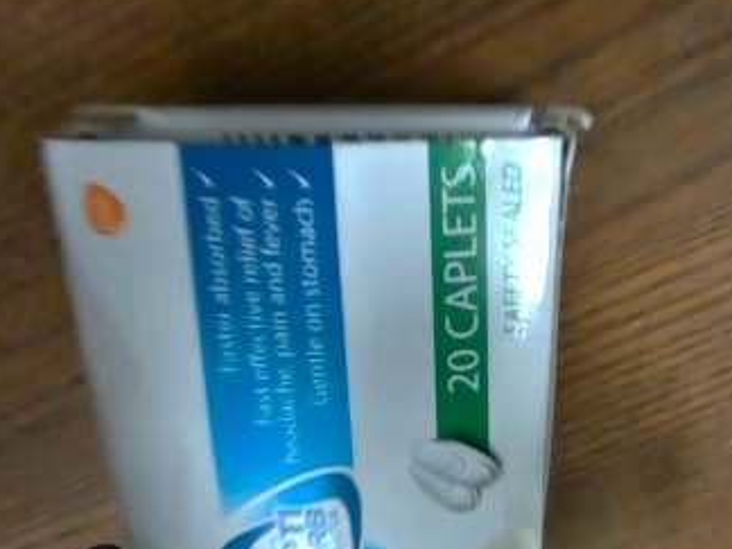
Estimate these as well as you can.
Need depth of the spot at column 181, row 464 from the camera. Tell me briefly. The depth is 0.080 m.
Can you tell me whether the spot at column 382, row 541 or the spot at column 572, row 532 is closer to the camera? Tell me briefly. The spot at column 382, row 541 is the nearer one.
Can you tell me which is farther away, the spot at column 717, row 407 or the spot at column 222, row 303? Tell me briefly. The spot at column 717, row 407 is more distant.
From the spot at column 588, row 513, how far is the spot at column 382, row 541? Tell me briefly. I get 0.044 m.
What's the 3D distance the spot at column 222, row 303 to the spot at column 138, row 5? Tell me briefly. It's about 0.046 m.
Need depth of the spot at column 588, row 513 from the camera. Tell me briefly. Close to 0.108 m.
